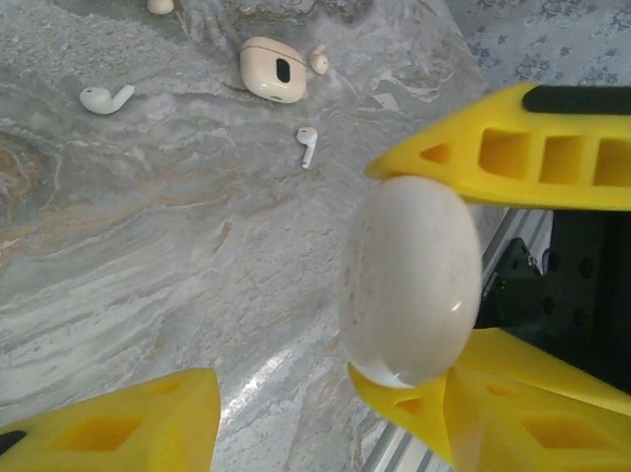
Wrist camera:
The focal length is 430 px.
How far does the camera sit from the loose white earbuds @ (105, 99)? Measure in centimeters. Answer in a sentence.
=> Relative to the camera, the loose white earbuds @ (105, 99) sits at a depth of 24.2 centimeters.
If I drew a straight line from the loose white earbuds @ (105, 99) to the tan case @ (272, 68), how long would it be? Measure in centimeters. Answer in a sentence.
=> The straight-line distance between the loose white earbuds @ (105, 99) and the tan case @ (272, 68) is 11.7 centimeters.
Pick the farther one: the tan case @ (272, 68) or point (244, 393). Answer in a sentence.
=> Between the tan case @ (272, 68) and point (244, 393), the greater distance from the camera belongs to the tan case @ (272, 68).
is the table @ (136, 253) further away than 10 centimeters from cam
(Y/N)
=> Y
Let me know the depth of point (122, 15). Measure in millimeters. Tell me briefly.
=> The distance from the camera to point (122, 15) is 267 millimeters.
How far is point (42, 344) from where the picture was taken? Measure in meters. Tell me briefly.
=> The camera is separated from point (42, 344) by 0.207 meters.
